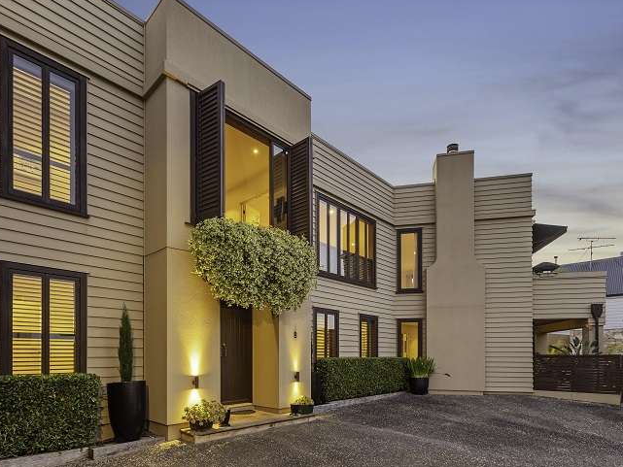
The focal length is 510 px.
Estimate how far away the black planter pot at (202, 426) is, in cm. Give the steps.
Edge pixels: (188, 425), (213, 424)
True size ≈ 33.5 cm
Size in the image = √((213 − 188)² + (425 − 424)²) = 25 px
Distance = focal length × true size / size in the image = 510 × 33.5 / 25 = 683.4 cm
